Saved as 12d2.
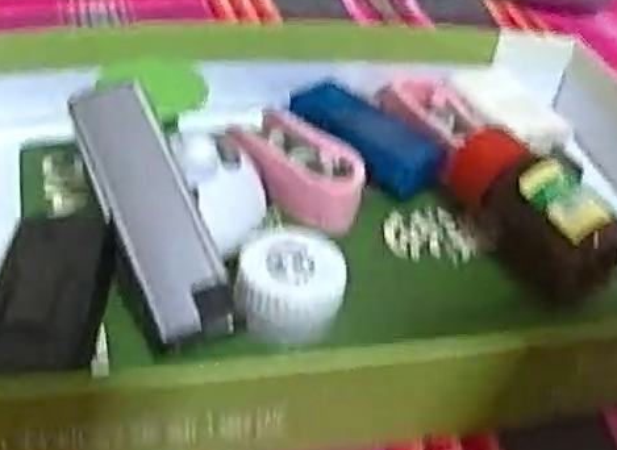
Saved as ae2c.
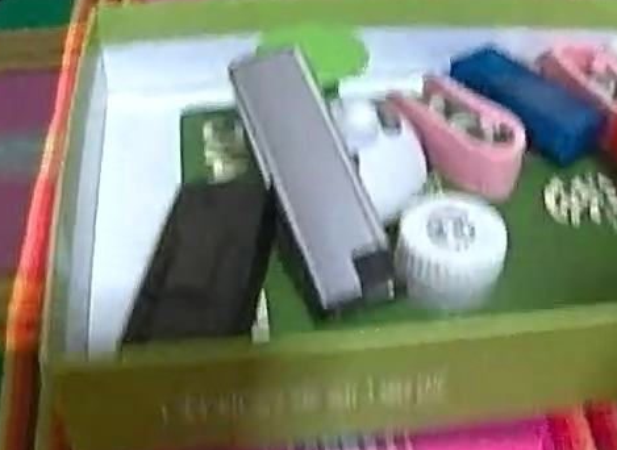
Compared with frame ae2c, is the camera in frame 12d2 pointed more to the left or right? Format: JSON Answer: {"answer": "right"}
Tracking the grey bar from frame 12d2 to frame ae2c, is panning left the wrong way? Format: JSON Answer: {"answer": "yes"}
